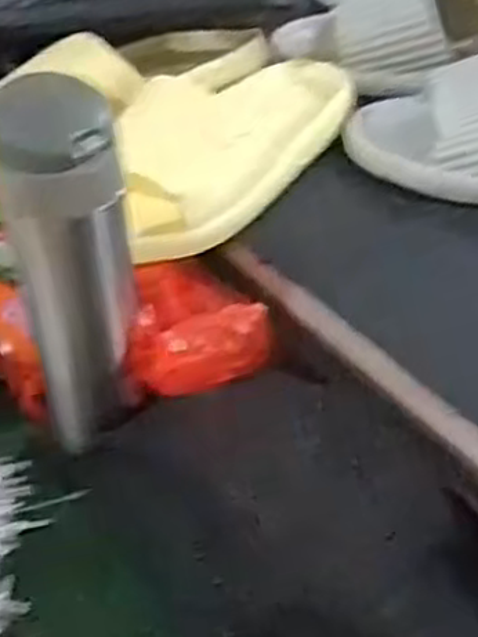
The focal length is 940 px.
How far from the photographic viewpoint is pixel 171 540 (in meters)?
0.479

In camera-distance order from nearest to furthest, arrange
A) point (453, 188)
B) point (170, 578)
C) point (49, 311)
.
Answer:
point (170, 578)
point (49, 311)
point (453, 188)

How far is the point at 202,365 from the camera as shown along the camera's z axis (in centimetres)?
51.9

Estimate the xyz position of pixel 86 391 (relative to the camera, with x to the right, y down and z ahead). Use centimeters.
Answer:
(-9.0, 4.3, 54.4)

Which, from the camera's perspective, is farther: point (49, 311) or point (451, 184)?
point (451, 184)

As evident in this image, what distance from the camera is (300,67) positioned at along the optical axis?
0.684 m

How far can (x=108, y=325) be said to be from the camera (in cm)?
52.6

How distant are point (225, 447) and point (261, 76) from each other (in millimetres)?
292

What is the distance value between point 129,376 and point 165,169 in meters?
0.124

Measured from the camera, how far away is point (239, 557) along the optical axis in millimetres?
463

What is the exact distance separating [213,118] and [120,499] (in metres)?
0.242

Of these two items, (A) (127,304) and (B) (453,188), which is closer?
(A) (127,304)

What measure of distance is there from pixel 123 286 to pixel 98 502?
120 millimetres

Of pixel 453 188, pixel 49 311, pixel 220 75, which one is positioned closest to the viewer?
pixel 49 311

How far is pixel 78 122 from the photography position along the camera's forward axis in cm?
45.5

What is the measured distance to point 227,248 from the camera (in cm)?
58.6

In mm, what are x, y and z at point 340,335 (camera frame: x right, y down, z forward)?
(54, 9, 522)

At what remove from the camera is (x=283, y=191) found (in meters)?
0.609

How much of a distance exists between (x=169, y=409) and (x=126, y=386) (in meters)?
0.029

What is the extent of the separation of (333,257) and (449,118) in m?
0.109

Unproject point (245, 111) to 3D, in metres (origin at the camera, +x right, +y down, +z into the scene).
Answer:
(0.003, -0.131, 0.608)

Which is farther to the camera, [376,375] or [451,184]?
[451,184]

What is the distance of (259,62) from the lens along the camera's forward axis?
2.383 feet
